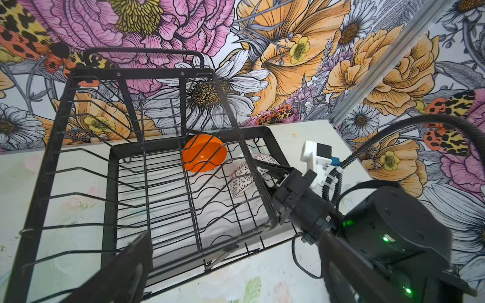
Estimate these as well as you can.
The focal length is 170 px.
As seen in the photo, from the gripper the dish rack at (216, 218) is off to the left.
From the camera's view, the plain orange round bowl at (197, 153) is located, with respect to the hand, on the left.
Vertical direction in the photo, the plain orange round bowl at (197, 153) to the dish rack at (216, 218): down.
